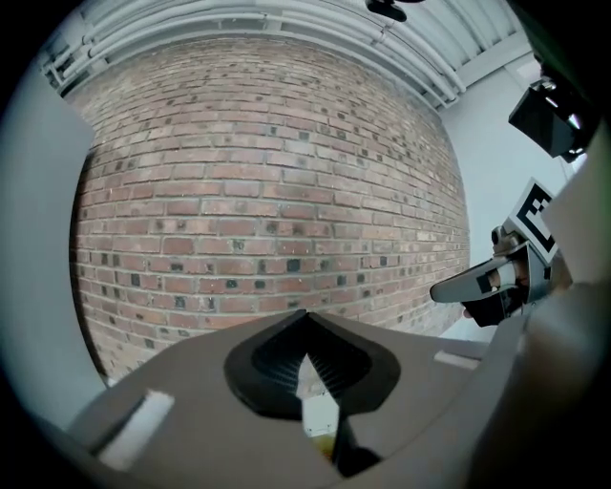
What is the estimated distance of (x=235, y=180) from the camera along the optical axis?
1.312ft

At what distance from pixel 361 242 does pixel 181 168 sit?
67.5 centimetres

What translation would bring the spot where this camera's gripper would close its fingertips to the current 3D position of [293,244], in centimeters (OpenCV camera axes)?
(-4.7, -4.6, 33.8)

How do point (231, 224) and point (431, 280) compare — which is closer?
point (231, 224)

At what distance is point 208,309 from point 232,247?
0.680 ft

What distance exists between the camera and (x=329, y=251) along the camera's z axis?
1.585ft

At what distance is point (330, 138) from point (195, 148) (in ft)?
1.641

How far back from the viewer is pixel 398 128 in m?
0.648

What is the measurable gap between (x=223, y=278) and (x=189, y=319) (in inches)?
7.23

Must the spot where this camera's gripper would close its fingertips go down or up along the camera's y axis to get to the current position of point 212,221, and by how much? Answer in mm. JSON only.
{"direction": "up", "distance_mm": 117}

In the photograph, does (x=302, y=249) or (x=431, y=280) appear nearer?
(x=302, y=249)

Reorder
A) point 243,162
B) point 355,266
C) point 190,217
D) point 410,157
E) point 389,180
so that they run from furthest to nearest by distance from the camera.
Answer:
point 410,157, point 389,180, point 355,266, point 243,162, point 190,217

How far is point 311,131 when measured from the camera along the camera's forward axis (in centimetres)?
47.8

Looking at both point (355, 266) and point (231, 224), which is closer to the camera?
point (231, 224)

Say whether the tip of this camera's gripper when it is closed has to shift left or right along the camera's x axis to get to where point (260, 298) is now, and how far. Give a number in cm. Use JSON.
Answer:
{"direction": "left", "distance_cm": 14.8}

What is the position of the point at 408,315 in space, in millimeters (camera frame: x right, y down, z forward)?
(527, 378, 607)

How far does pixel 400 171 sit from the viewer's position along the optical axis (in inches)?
24.21

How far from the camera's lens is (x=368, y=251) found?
53.1cm

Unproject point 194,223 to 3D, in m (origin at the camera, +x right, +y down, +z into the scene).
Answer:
(-0.330, -0.055, 0.363)

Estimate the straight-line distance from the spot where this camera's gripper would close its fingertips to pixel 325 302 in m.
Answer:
0.398

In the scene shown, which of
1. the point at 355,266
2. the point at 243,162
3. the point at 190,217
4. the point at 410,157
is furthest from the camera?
the point at 410,157

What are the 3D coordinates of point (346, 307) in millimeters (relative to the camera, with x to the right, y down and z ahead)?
(148, 239, 497)

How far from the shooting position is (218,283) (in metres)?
0.378

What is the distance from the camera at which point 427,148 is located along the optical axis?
741 millimetres

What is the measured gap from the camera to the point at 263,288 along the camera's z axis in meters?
0.415

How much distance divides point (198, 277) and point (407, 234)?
2.792 feet

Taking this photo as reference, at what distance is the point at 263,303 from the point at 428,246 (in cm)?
86.7
